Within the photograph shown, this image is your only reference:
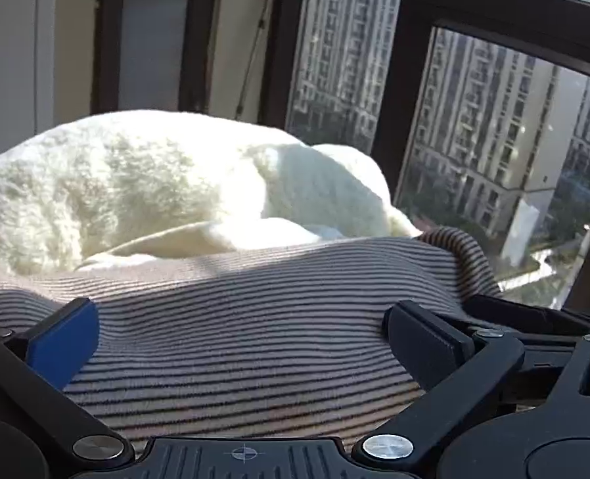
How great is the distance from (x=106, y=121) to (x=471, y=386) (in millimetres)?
371

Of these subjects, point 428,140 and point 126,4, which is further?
point 126,4

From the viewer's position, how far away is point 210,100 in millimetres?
1779

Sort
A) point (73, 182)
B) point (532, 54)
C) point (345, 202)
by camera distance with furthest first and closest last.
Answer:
point (532, 54)
point (345, 202)
point (73, 182)

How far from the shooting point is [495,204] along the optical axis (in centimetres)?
111.6

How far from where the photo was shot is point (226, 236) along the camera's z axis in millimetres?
318

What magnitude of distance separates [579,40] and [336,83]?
0.99 metres

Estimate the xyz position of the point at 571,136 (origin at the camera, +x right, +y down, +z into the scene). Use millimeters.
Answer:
(577, -193, 886)

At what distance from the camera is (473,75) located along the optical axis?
1.09 metres

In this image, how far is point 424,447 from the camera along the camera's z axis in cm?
6.7

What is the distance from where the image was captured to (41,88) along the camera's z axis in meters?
1.42

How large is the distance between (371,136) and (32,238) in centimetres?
130.5

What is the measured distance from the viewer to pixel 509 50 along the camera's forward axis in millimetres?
978

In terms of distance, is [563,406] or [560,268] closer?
[563,406]

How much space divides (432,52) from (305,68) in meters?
0.69

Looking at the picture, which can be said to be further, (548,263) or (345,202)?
(548,263)

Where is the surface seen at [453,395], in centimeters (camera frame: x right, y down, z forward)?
(2.8, 2.8, 8.1)

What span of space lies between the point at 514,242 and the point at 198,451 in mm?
1149

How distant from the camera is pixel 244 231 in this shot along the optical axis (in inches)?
12.78

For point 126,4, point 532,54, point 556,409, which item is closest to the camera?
point 556,409

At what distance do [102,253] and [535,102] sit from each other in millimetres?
959

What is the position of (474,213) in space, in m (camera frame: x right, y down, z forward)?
(0.454, -0.056, 1.183)

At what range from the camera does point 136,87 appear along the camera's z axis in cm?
164.8
